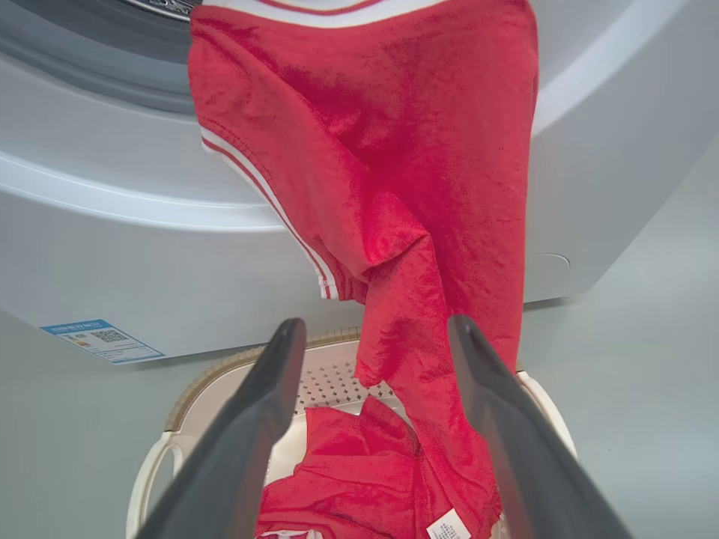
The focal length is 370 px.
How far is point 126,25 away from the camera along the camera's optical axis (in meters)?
0.175

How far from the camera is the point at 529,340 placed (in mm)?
427

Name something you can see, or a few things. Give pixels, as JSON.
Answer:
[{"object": "clothes", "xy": [402, 150]}, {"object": "basket", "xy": [222, 367]}]

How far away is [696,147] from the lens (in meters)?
0.230

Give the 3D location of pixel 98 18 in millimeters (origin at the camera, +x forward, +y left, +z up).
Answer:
(172, 122, 118)

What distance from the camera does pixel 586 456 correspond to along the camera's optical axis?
14.51 inches

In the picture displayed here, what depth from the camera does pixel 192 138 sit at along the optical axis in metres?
0.217

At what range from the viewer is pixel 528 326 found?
0.434 meters

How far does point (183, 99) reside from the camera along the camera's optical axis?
8.09 inches

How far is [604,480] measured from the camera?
357mm

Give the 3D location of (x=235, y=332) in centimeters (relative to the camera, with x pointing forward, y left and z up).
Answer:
(33.6, 11.4, -5.9)
